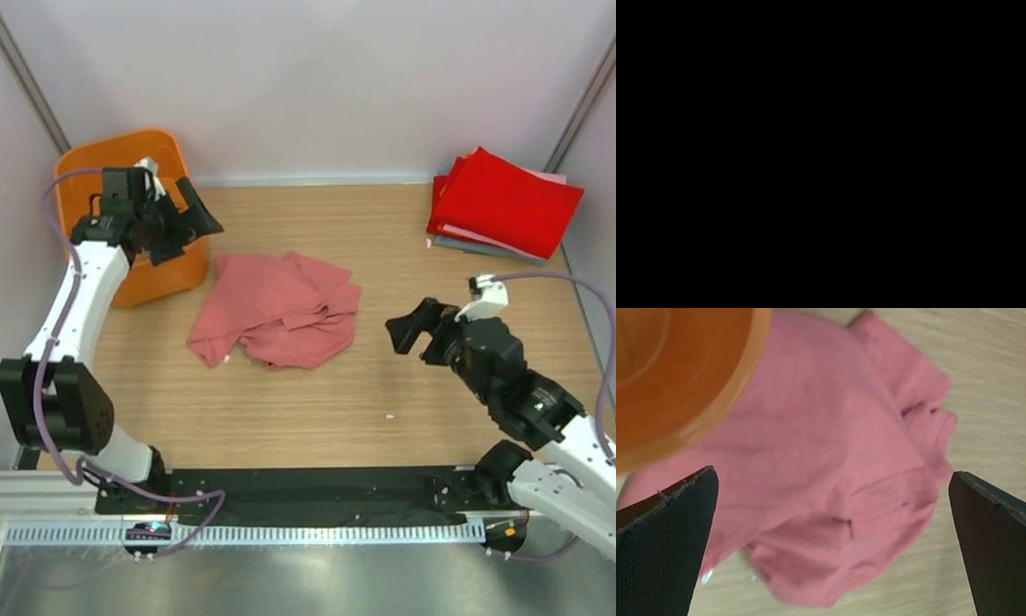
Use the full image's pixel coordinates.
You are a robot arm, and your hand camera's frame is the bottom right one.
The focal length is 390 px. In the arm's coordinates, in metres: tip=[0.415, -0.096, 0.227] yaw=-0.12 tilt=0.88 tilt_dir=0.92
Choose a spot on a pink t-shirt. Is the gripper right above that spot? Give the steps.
Pink t-shirt: pixel (826, 474)
Spot straight below the gripper: (705, 415)
Gap right in the picture ≈ 0.086 m
Gap up in the picture ≈ -0.051 m
Picture right, in the arm's axes = (cos(yaw), sin(yaw)) = (cos(-0.12), sin(-0.12)) = (0.993, -0.120)
Picture up, in the arm's axes = (-sin(yaw), cos(yaw)) = (0.120, 0.993)
Move = gap right × picture right + gap up × picture up = 0.086 × (0.993, -0.120) + (-0.051) × (0.120, 0.993) = (0.079, -0.061) m
New position = tip + move = (0.415, -0.096) + (0.079, -0.061) = (0.494, -0.157) m
Length of the move = √(0.079² + (-0.061)²) = 0.100 m
Lined up (within 0.02 m)? 0.100 ≥ 0.02, so no
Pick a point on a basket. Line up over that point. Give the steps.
Basket: pixel (647, 335)
Spot straight below the gripper: (705, 415)
Gap right in the picture ≈ -0.043 m
Gap up in the picture ≈ 0.062 m
Picture right, in the arm's axes = (cos(yaw), sin(yaw)) = (cos(-0.12), sin(-0.12)) = (0.993, -0.120)
Picture up, in the arm's axes = (-sin(yaw), cos(yaw)) = (0.120, 0.993)
Move = gap right × picture right + gap up × picture up = -0.043 × (0.993, -0.120) + 0.062 × (0.120, 0.993) = (-0.035, 0.067) m
New position = tip + move = (0.415, -0.096) + (-0.035, 0.067) = (0.380, -0.029) m
Length of the move = √((-0.035)² + 0.067²) = 0.076 m
Lined up already (within 0.02 m)? 0.076 ≥ 0.02, so no
